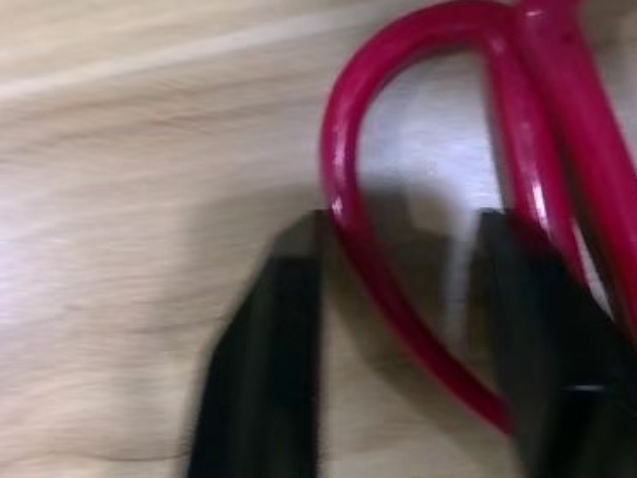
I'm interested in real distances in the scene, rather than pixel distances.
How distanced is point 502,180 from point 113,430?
99 millimetres

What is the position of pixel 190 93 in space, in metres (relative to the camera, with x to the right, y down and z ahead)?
(-0.025, -0.029, 0.137)

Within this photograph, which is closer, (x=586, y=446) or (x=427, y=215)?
(x=586, y=446)

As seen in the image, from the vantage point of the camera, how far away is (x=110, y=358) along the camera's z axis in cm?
14.9

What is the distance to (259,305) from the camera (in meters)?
0.10

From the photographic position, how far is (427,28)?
0.12 metres

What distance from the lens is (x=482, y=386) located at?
137 mm

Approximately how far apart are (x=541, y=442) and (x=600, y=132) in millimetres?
59

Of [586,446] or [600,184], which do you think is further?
[600,184]

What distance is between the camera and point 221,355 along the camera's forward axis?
0.10 m

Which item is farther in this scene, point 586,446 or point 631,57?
point 631,57

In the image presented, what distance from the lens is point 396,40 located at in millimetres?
125

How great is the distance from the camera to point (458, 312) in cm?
14.1

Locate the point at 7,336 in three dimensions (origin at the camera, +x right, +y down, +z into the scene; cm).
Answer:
(-6.6, 2.1, 15.1)

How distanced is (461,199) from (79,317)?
0.08 metres

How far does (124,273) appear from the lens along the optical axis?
5.71 inches

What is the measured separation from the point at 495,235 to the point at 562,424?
0.123 feet

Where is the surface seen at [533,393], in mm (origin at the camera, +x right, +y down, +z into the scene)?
(30, 21, 91)

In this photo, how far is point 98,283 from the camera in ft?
0.48

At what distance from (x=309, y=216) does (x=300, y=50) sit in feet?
0.11
